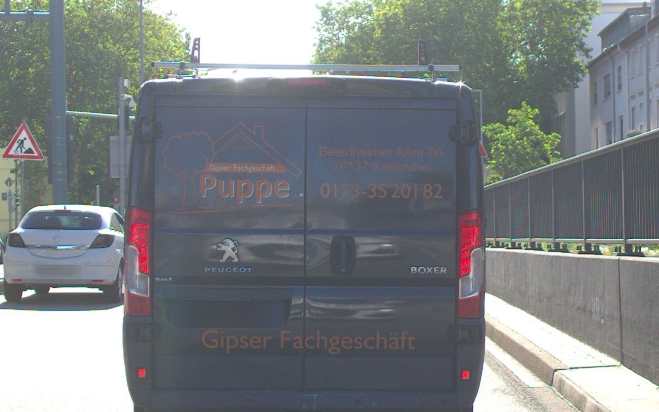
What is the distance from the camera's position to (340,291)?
9.36 meters

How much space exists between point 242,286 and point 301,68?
126 cm

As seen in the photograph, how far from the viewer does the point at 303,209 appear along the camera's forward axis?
9.31m

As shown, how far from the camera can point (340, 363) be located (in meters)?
9.26

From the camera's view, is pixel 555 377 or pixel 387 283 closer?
pixel 387 283

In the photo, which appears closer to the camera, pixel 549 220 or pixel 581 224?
pixel 581 224

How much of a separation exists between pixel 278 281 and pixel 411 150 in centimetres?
101

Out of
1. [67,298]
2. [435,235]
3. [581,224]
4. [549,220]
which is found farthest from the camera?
[67,298]

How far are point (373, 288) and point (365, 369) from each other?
44cm

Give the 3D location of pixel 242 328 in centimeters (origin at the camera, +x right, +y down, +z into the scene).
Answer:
(-47, 66, 935)

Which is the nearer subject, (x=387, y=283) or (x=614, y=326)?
(x=387, y=283)

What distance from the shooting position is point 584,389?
41.1ft

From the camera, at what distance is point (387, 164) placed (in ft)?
30.7

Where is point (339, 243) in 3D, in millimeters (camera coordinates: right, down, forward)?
(57, 201, 9328)

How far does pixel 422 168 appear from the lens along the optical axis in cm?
935

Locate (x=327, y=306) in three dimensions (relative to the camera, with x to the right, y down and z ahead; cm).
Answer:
(-1, 54, 936)

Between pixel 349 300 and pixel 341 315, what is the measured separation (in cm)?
10

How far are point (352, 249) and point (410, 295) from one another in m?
0.43

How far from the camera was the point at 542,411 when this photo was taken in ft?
39.9

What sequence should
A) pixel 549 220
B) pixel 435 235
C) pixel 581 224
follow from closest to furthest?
pixel 435 235 < pixel 581 224 < pixel 549 220

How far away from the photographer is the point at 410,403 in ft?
30.6

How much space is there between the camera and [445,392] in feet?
30.6

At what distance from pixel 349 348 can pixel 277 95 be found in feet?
4.65
